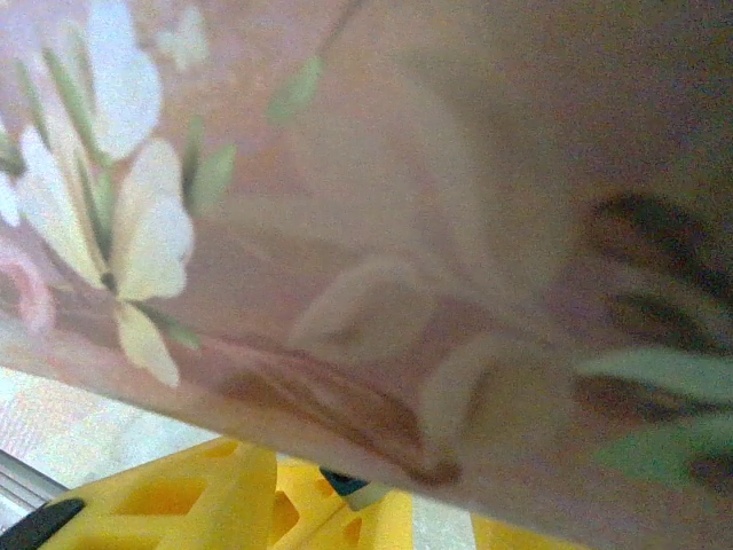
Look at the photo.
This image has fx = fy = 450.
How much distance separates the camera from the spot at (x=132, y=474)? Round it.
The depth is 0.07m.
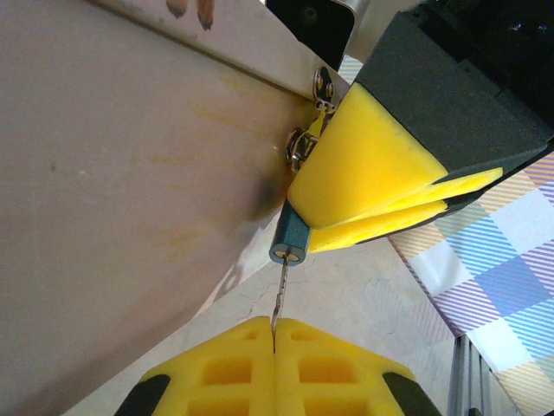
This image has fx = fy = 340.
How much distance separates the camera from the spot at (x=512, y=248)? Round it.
The depth is 0.62m.
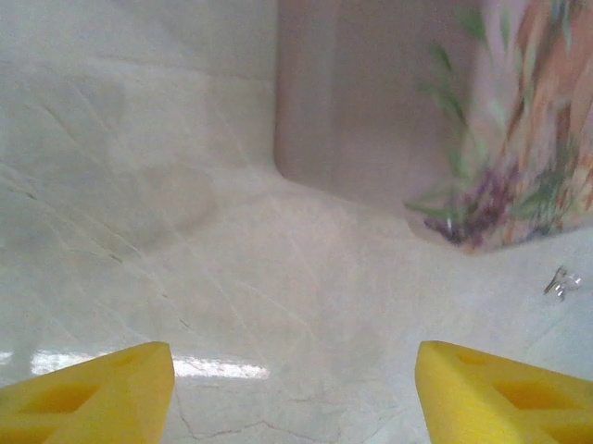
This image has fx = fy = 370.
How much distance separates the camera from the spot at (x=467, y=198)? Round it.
The depth is 0.08m.
